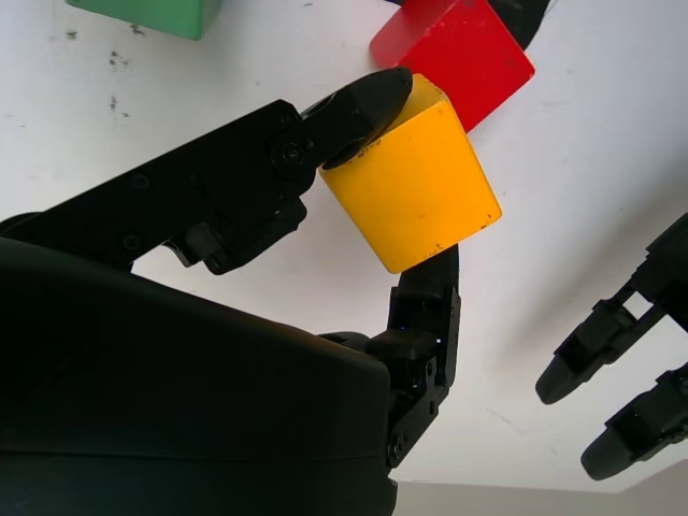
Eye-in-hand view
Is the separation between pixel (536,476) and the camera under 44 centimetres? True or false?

False.

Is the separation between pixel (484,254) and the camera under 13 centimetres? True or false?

False.

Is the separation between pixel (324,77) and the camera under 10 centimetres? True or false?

False.

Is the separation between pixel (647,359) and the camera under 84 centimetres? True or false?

True.

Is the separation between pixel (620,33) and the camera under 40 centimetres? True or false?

True.

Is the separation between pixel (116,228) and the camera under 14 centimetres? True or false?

True.

